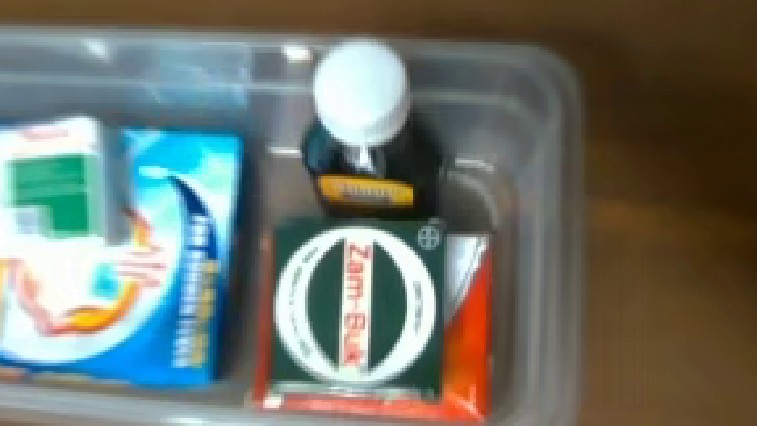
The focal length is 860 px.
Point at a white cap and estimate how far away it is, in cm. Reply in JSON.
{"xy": [361, 85], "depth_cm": 27.8}
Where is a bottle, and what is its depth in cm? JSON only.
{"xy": [371, 151], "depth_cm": 29.7}
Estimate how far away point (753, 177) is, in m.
0.36
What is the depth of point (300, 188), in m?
0.39
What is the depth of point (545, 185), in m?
0.28
